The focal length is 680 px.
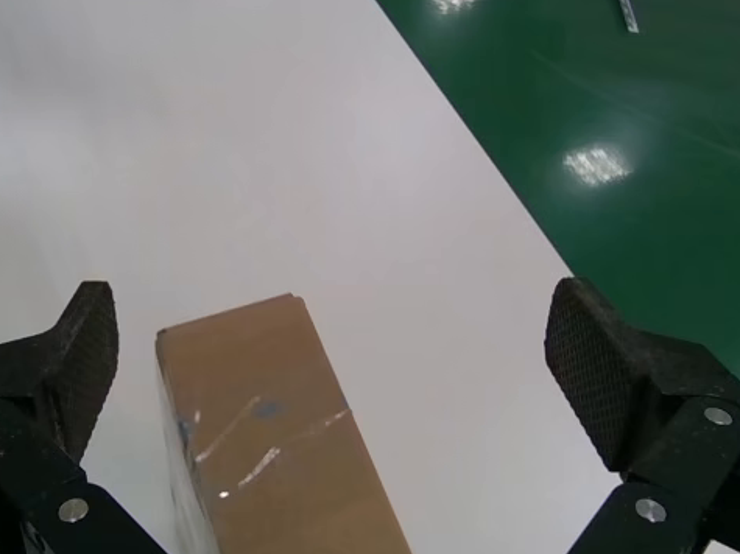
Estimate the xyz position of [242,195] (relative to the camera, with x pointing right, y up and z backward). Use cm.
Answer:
(-10.5, 6.7, -54.9)

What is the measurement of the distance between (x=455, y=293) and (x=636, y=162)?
1.408 metres

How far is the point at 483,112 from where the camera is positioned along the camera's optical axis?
5.824 feet

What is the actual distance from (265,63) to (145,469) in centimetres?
40.0

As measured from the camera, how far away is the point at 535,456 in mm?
476

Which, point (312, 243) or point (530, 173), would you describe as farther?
point (530, 173)

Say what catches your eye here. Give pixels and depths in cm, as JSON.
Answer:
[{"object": "box", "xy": [274, 431], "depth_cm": 19.6}]

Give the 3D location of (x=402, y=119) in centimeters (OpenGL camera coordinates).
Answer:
(2.8, 14.6, -63.0)

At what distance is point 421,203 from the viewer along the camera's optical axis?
0.580 m

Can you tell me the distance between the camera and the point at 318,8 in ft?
2.298

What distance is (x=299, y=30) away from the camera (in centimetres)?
67.7

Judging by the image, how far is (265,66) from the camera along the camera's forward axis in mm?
639

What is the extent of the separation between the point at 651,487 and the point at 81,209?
503mm

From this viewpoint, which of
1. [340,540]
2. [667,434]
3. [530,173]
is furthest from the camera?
[530,173]

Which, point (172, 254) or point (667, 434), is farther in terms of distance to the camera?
point (172, 254)

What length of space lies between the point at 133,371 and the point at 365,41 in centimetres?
41.4

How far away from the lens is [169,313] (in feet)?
1.563

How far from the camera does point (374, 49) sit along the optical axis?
68.0 centimetres
